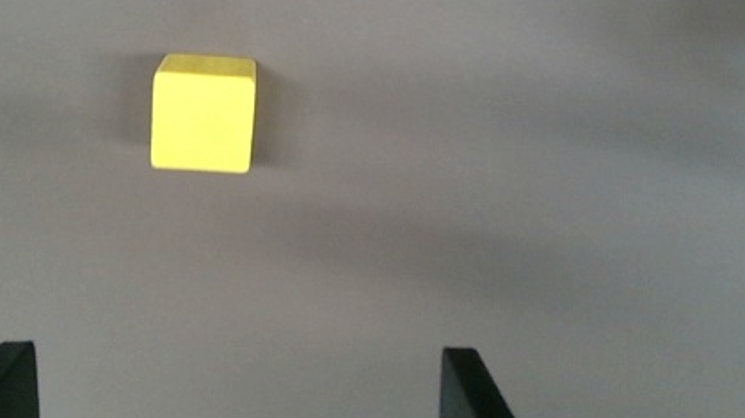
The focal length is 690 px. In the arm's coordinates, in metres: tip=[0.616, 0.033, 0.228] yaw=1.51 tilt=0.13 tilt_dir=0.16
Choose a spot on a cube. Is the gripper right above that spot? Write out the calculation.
Cube: at (205, 114)
Where the gripper would land: (254, 141)
Offset right in the image: about -0.024 m
Offset up in the image: about 0.015 m
Image right, in the arm's axes = (cos(yaw), sin(yaw)) = (cos(1.51), sin(1.51)) = (0.061, 0.998)
Image up, in the arm's axes = (-sin(yaw), cos(yaw)) = (-0.998, 0.061)
Move = offset right * image right + offset up * image up = -0.024 * (0.061, 0.998) + 0.015 * (-0.998, 0.061) = (-0.016, -0.023) m
Goal = tip + move = (0.616, 0.033) + (-0.016, -0.023) = (0.600, 0.010) m
Length of the move = sqrt((-0.016)^2 + (-0.023)^2) = 0.028 m
Lined up (within 0.02 m)? 0.028 >= 0.02, so no
